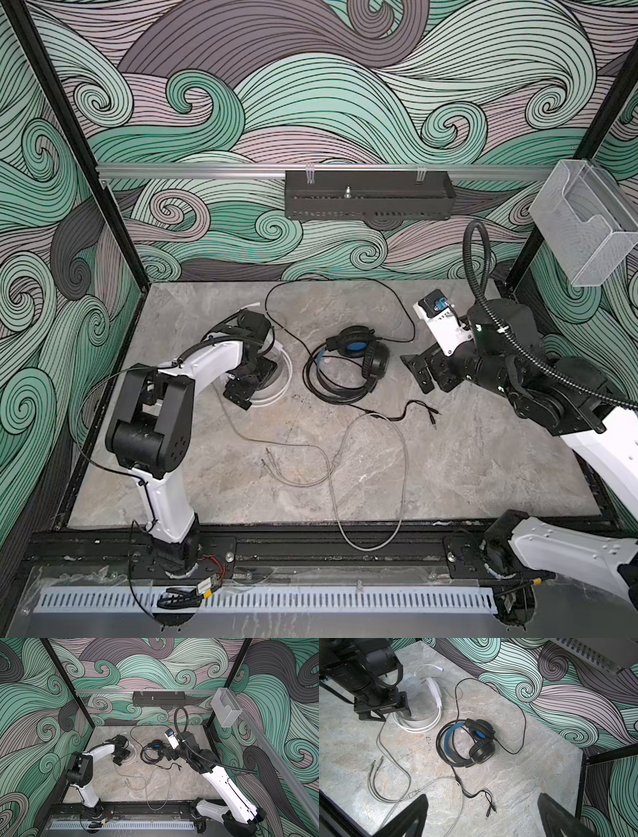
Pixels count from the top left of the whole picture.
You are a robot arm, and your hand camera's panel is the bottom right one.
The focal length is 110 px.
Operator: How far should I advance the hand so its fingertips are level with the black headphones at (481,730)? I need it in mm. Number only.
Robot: 313
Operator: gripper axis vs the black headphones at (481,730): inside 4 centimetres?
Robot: no
